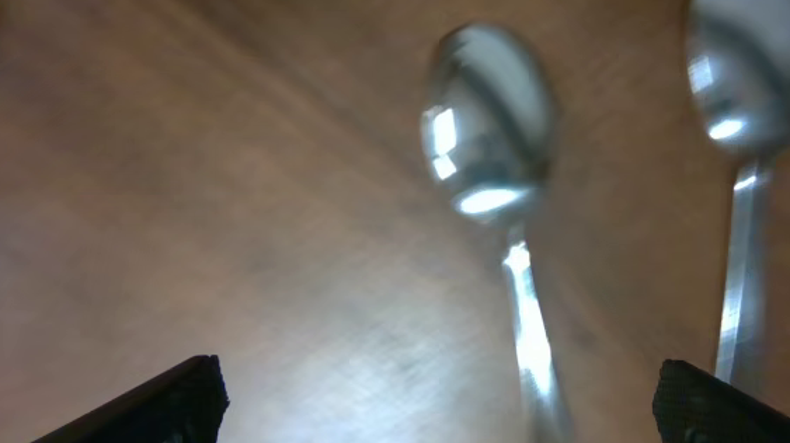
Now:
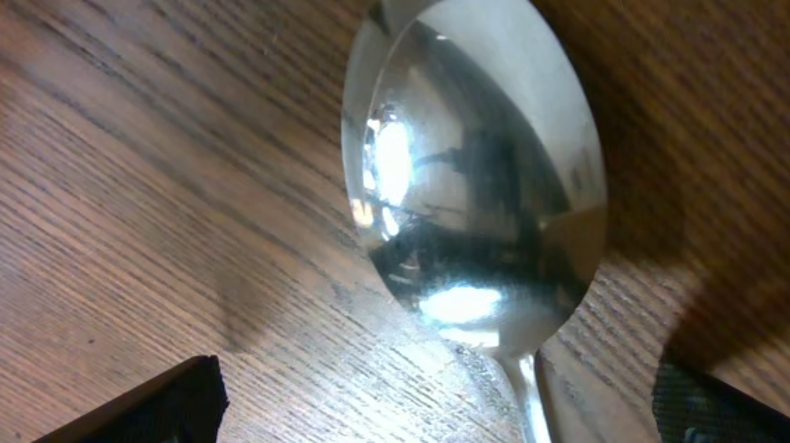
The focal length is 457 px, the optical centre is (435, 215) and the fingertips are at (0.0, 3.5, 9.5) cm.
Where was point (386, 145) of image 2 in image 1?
[441, 125]
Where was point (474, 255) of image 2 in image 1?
[489, 176]
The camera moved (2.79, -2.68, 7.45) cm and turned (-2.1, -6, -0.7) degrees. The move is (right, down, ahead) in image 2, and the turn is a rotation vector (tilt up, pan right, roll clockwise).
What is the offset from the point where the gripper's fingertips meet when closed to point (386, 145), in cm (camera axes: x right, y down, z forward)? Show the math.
In image 1: (441, 125)
Lens distortion: small
With the camera's turn undone = (441, 125) rotated by (2.1, 6, 0.7) degrees = (491, 107)
Disparity in x = 491 - 386 = 105 px
Pixels from centre = 491 - 435 = 56 px
Depth = (focal length · move right - pixels from centre · move ahead) / disparity = (457 · 2.79 - 56 · 7.45) / 105 = (1275.03 - 417.2) / 105 = 857.83 / 105 = 8.2 cm
Right of the camera = (x - centre x) · depth / focal length = (386 - 435) · 8.2 / 457 = -0.9 cm
Down from the camera = (y - centre y) · depth / focal length = (145 - 215) · 8.2 / 457 = -1.3 cm
From the fingertips = (right, down, depth) - fingertips = (-0.9, -1.3, 8.2) - (0.0, 3.5, 9.5) = (-0.9, -4.8, -1.3) cm
Between the fingers? no
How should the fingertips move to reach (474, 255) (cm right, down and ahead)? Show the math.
In image 1: (489, 176)
Lens distortion: small
With the camera's turn undone = (489, 176) rotated by (2.1, 6, 0.7) degrees = (539, 159)
Disparity in y = 159 - 255 = -96 px
Pixels from centre = 159 - 215 = -56 px
Depth = (focal length · move down - pixels from centre · move ahead) / disparity = (457 · (-2.68) - (-56) · 7.45) / (-96) = (-1224.76 - (-417.2)) / (-96) = -807.56 / (-96) = 8.4 cm
Right of the camera = (x - centre x) · depth / focal length = (474 - 435) · 8.4 / 457 = 0.7 cm
Down from the camera = (y - centre y) · depth / focal length = (255 - 215) · 8.4 / 457 = 0.7 cm
From the fingertips = (right, down, depth) - fingertips = (0.7, 0.7, 8.4) - (0.0, 3.5, 9.5) = (0.7, -2.8, -1.1) cm
Between the fingers? no
